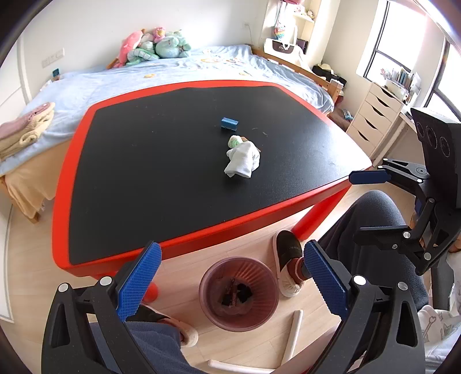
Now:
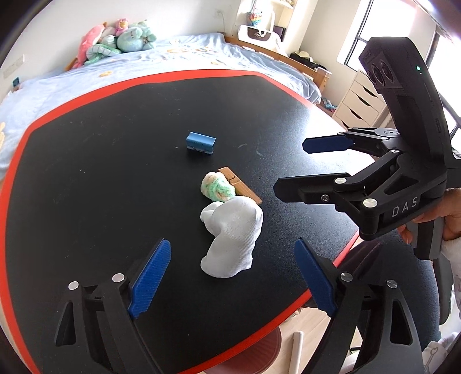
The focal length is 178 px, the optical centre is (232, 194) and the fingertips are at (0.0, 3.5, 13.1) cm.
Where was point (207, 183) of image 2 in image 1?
[231, 140]
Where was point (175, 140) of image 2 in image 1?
[213, 122]
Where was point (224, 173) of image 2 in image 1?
[241, 137]
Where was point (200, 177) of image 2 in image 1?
[227, 140]
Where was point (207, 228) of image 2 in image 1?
[229, 157]
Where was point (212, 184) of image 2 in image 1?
[234, 140]
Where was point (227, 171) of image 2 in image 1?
[243, 138]
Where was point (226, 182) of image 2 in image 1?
[242, 141]
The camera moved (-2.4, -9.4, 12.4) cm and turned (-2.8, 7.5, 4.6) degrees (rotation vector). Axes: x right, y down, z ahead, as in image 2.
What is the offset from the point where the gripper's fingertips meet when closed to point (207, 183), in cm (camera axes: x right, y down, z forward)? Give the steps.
Same point in image 1: (231, 140)
Lens distortion: small
Corrected for the turn = (231, 140) rotated by (2.8, -7.5, -4.6) degrees = (203, 131)
Disparity in y = 131 − 183 = -52 px
Pixels from centre = 131 − 194 = -63 px
Depth = (focal length × move down − pixels from centre × move ahead) ÷ disparity = (178 × (-9.4) − (-63) × 12.4) ÷ (-52) = (-1673.2 − (-781.2)) ÷ (-52) = -892 ÷ (-52) = 17.2 cm
Right of the camera = (x − centre x) × depth ÷ focal length = (207 − 232) × 17.2 ÷ 178 = -2.4 cm
Down from the camera = (y − centre y) × depth ÷ focal length = (183 − 194) × 17.2 ÷ 178 = -1.1 cm
From the fingertips = (right, down, depth) − fingertips = (-2.4, -1.1, 17.2) − (0.0, 3.5, 13.1) = (-2.4, -4.6, 4.1) cm
Between the fingers? no
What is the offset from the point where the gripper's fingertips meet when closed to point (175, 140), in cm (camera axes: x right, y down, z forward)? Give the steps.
Same point in image 1: (213, 122)
Lens distortion: too large to triangulate
Estimated depth ≈ 20.9 cm
Right of the camera ≈ -7.2 cm
Down from the camera ≈ -6.9 cm
From the fingertips = (right, down, depth) − fingertips = (-7.2, -6.9, 20.9) − (0.0, 3.5, 13.1) = (-7.2, -10.4, 7.8) cm
Between the fingers? no
